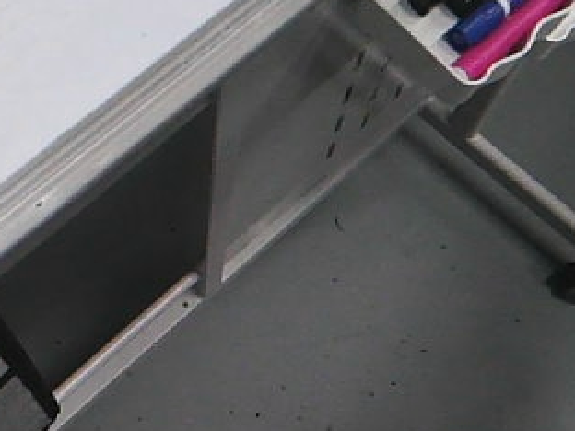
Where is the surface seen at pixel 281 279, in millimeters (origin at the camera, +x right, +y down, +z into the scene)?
(-8, 81, 1154)

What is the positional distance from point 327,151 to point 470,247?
1.812ft

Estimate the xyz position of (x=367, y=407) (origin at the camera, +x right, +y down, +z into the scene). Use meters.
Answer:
(0.095, 0.232, 1.107)

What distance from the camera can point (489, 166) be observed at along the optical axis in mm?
1188

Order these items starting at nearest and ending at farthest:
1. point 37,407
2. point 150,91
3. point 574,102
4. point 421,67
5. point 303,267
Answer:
point 150,91
point 421,67
point 37,407
point 303,267
point 574,102

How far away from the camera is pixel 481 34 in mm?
511

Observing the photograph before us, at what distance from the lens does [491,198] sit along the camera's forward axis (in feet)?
4.06

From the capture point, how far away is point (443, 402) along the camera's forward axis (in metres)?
1.12

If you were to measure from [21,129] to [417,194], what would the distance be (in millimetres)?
986

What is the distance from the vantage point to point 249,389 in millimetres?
1094

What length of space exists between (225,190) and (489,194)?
74.0 cm

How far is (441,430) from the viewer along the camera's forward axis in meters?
1.11

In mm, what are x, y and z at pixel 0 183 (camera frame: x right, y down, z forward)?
(-88, -10, 274)

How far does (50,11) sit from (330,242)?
0.93 meters

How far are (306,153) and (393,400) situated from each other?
53.6 cm

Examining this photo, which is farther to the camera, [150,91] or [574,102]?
[574,102]

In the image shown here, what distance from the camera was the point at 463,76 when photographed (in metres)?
0.49

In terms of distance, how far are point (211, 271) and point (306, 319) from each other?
0.48m

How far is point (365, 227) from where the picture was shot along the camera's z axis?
1.20 metres

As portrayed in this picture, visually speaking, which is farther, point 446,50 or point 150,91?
point 446,50

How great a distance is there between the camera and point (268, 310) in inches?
44.72

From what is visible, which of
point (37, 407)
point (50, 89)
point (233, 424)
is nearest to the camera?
point (50, 89)

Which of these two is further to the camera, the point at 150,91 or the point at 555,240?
the point at 555,240
